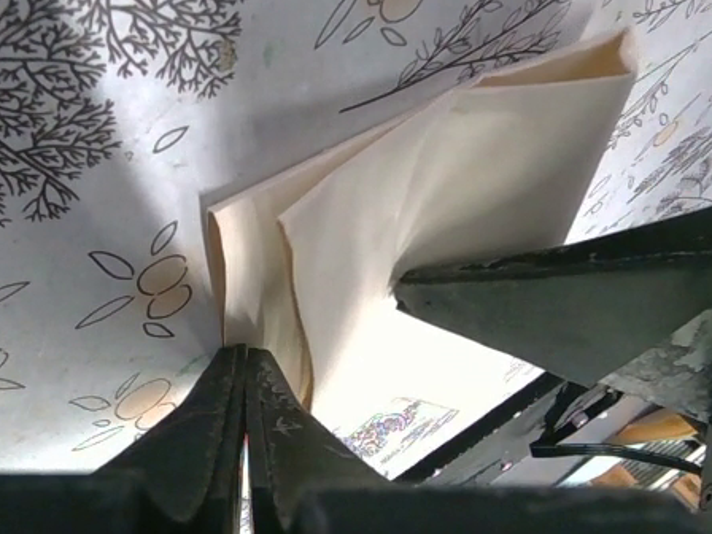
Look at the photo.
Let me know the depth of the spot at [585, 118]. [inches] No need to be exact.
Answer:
6 inches
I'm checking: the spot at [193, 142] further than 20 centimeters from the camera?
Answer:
No
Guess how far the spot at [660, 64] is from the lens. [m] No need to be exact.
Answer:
0.18 meters
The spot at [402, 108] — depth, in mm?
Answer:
125 millimeters
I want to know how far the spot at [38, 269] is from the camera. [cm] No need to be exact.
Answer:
9 centimeters
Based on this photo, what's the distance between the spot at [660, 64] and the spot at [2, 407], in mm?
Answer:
170 millimeters
